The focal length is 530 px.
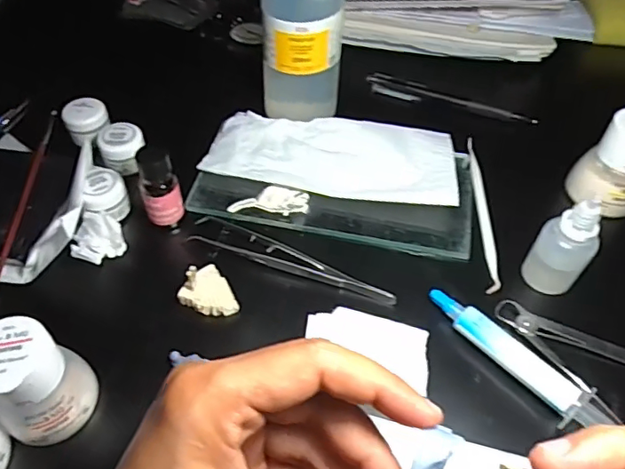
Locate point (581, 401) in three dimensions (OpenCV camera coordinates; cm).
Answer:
(14.0, 8.7, 28.2)

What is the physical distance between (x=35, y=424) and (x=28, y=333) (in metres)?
0.049

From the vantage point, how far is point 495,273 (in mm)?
350

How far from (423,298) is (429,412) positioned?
15.7 cm

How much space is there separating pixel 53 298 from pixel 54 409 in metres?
0.110

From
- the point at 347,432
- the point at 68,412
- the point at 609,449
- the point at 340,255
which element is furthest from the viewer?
the point at 340,255

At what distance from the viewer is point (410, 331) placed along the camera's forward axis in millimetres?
318

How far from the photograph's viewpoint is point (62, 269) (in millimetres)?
340

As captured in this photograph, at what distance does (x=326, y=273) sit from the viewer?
343mm

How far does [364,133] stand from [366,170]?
0.035 m

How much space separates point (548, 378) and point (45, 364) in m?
0.261

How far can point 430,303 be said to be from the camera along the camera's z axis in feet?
1.080

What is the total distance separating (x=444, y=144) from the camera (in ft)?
1.394

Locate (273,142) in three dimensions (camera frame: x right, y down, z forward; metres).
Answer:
(-0.031, -0.072, 0.419)

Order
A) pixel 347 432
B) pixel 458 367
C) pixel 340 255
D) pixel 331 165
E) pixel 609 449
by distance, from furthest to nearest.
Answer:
pixel 331 165
pixel 340 255
pixel 458 367
pixel 347 432
pixel 609 449

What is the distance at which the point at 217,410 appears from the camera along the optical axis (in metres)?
0.164

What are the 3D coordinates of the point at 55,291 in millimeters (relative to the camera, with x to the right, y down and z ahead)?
(-173, 38, 345)

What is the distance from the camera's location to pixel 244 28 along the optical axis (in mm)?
492

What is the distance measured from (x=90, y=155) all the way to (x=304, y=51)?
173 mm

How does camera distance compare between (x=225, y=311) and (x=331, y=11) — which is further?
(x=331, y=11)

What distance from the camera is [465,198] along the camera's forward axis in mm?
393

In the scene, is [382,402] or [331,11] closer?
[382,402]

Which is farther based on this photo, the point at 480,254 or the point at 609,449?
the point at 480,254
